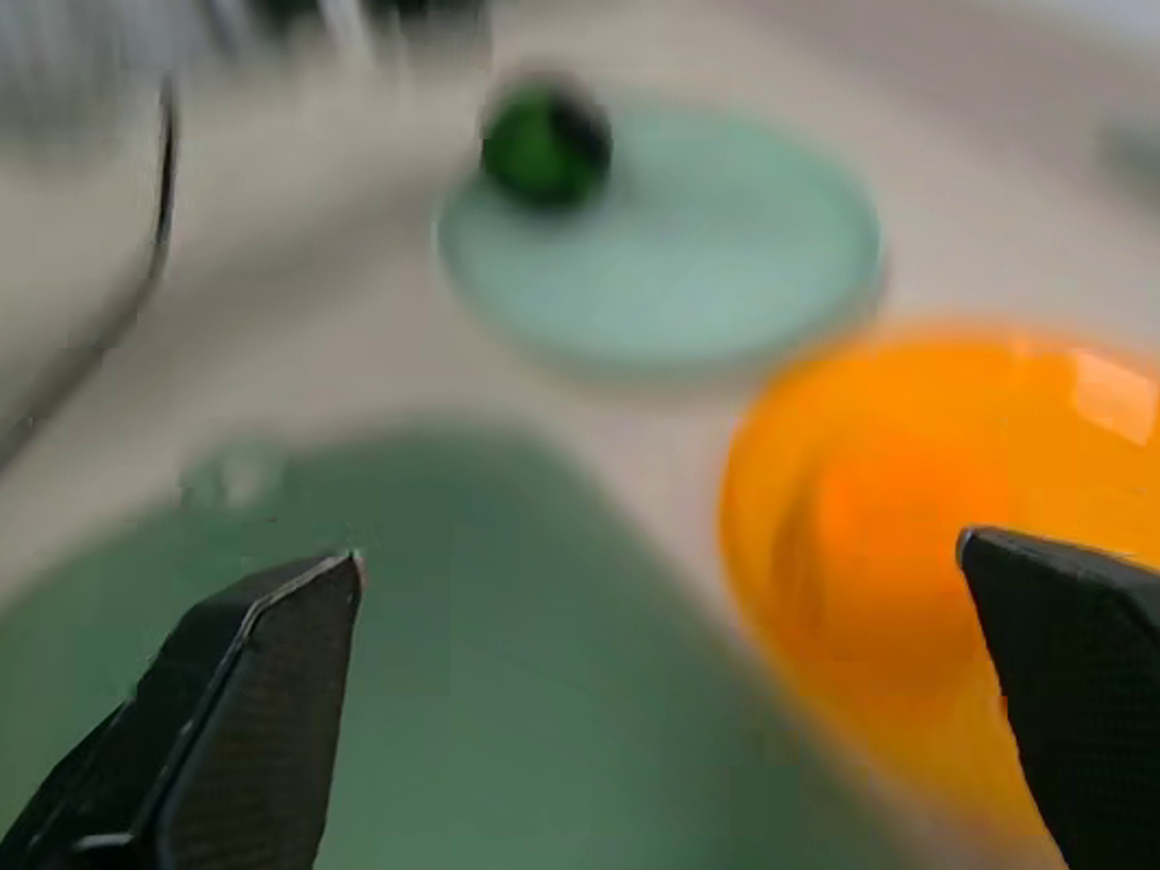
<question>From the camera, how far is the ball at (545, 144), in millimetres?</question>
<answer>401</answer>
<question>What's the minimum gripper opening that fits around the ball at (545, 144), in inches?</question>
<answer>2.4</answer>
